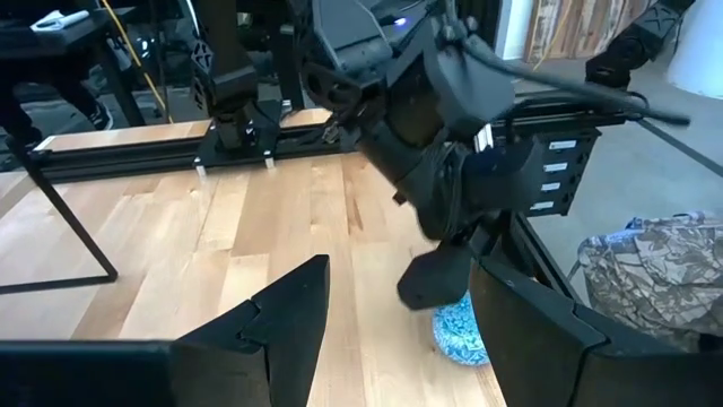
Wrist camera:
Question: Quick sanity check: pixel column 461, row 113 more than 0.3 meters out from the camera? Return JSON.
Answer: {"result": false}

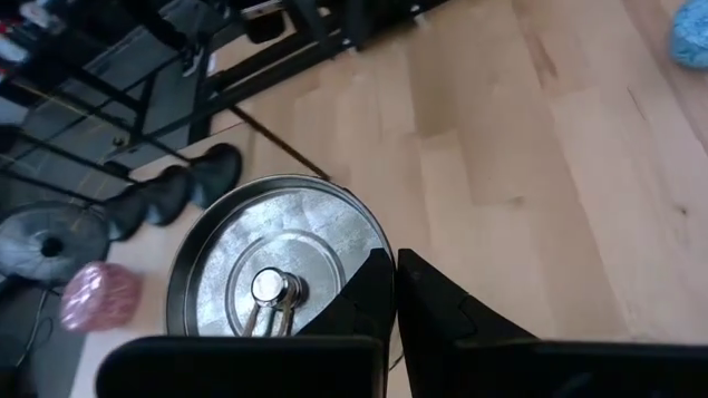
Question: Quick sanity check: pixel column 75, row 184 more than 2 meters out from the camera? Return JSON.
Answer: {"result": true}

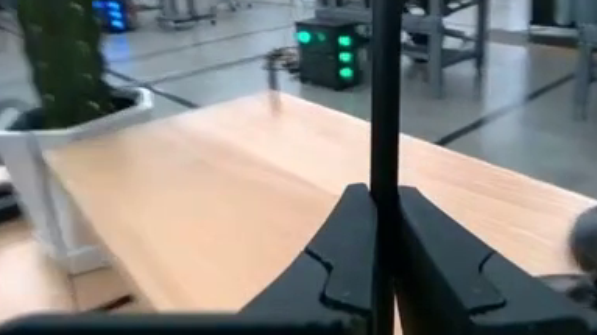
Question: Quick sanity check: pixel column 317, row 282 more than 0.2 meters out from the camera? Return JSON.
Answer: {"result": false}

